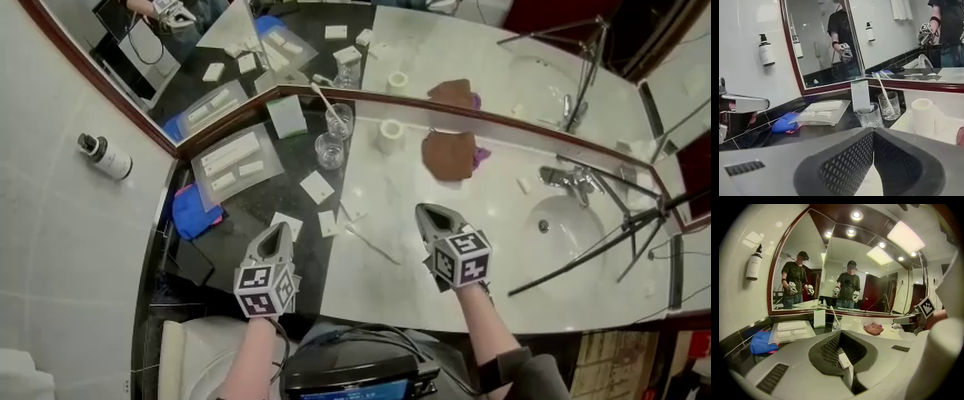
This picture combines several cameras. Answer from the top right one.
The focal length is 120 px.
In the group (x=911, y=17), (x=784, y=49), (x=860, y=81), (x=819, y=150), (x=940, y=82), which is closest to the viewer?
(x=819, y=150)

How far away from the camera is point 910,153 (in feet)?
0.220

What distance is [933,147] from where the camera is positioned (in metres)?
0.064

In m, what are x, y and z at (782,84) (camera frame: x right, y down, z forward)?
(-0.341, -0.063, 0.718)

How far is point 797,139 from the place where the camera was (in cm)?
55.3

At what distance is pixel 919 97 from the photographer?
0.397 m

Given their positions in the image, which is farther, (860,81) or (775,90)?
(775,90)

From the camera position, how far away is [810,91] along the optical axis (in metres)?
0.757

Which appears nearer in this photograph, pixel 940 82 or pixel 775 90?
pixel 940 82

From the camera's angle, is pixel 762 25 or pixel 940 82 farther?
pixel 762 25

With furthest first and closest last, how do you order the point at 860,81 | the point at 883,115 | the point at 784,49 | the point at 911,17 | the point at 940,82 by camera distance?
the point at 911,17 → the point at 784,49 → the point at 860,81 → the point at 883,115 → the point at 940,82

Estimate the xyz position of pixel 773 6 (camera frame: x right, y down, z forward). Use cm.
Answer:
(-43.1, -48.5, 58.2)

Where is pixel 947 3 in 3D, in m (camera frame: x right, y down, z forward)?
(0.735, -0.641, 0.494)

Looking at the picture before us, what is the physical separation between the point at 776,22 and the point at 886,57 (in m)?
0.972

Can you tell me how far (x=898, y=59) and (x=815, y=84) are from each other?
0.985 meters

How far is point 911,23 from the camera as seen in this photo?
1298 mm

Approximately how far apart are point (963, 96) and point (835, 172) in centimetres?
40.1

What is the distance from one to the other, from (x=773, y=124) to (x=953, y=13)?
52.89 inches

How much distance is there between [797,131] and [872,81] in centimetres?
42.7

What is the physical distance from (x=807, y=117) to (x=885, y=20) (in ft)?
3.683

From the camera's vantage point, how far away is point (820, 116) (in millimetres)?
589

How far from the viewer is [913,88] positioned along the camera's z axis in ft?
1.321

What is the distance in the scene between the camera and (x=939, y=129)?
0.308m
